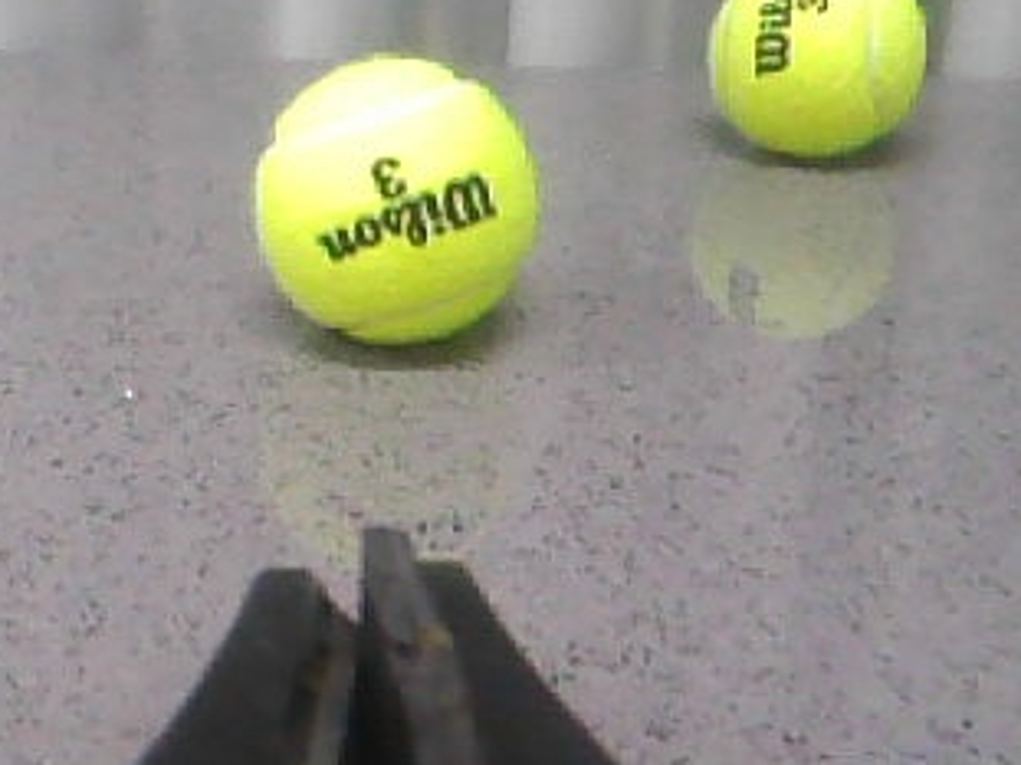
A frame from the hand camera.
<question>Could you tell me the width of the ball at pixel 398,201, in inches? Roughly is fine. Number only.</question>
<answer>3</answer>
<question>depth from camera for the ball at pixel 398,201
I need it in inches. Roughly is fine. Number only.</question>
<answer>14</answer>
